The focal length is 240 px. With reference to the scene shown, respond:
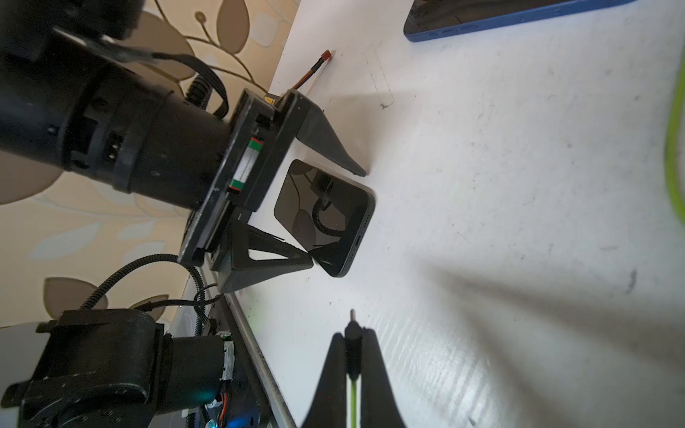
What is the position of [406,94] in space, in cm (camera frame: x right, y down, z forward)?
(4.7, -8.5, 18.9)

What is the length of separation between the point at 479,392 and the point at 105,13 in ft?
0.770

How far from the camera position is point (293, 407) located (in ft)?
0.638

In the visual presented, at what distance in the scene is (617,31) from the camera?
0.107m

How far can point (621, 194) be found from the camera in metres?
0.093

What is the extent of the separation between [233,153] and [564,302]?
0.169 meters

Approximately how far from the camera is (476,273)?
124 millimetres

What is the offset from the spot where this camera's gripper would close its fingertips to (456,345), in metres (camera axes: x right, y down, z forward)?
(0.055, 0.014, 0.027)

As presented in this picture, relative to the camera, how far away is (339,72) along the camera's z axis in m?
0.278

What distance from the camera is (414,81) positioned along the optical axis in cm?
18.7

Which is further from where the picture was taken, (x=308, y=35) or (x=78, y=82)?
(x=308, y=35)

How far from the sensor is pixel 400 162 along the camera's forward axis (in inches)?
6.95

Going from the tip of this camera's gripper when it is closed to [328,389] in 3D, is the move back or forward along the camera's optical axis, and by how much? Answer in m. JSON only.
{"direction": "back", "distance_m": 0.028}

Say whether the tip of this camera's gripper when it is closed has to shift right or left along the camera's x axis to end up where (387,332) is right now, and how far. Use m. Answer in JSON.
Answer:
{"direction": "right", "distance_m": 0.025}

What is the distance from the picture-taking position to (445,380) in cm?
12.2

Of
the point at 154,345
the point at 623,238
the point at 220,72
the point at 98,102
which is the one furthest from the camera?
the point at 220,72

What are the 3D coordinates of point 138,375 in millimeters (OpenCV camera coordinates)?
(-176, 130, 202)

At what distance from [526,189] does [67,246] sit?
2.112ft

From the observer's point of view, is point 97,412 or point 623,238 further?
point 97,412

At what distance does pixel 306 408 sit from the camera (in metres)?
0.184

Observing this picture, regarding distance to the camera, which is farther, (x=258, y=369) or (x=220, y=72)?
(x=220, y=72)

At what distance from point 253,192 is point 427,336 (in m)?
0.128

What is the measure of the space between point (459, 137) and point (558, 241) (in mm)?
74

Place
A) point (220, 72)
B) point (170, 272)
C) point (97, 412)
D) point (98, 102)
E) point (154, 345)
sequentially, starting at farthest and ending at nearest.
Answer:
point (170, 272) > point (220, 72) > point (154, 345) > point (97, 412) > point (98, 102)

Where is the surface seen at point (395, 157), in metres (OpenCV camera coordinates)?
(0.036, -0.037, 0.181)

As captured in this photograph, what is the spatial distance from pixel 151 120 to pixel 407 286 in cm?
16.7

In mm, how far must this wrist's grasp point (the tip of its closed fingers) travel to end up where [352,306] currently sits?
82
